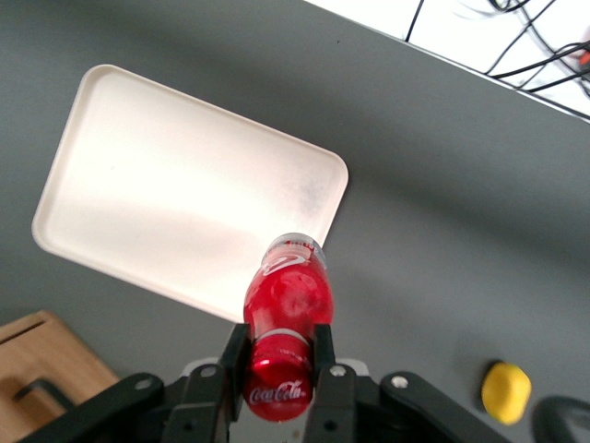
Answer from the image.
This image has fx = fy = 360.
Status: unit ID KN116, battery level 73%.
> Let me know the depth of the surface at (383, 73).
0.493 metres.
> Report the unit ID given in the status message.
KN116
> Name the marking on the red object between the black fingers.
White Coca-Cola lettering
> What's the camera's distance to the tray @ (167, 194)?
0.496 metres.
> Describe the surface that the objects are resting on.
The objects are on a plain, smooth grey surface.
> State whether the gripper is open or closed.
The gripper is closed around a red object.
